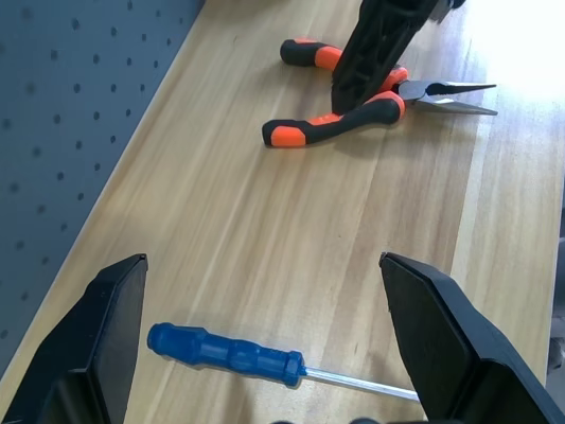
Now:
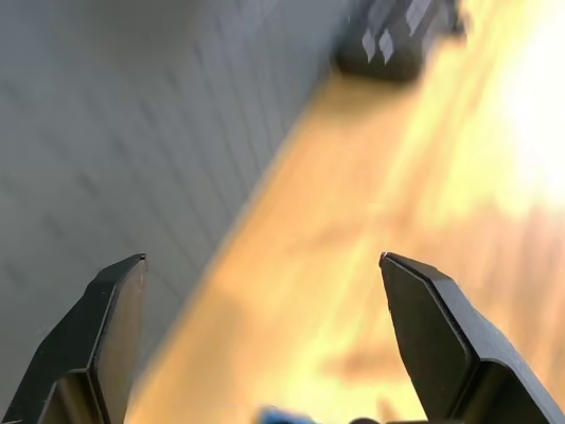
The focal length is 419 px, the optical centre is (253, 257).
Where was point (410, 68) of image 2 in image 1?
out of view
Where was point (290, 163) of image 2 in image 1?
[180, 77]
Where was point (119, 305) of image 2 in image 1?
on the gripper
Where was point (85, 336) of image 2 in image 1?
on the gripper
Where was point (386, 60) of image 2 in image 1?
out of view
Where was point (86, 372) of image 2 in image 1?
on the gripper
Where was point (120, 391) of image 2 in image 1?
on the gripper
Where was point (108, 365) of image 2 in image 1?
on the gripper
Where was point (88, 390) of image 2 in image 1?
on the gripper
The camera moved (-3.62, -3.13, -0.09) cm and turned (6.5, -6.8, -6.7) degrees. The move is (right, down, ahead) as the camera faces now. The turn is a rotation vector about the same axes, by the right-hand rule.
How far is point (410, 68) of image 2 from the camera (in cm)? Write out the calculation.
Match in image 1: out of view, so can't triangulate
Depth: about 38.9 cm
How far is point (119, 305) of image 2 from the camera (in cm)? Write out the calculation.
Match in image 1: it moves with the camera, so can't triangulate
Depth: about 9.7 cm
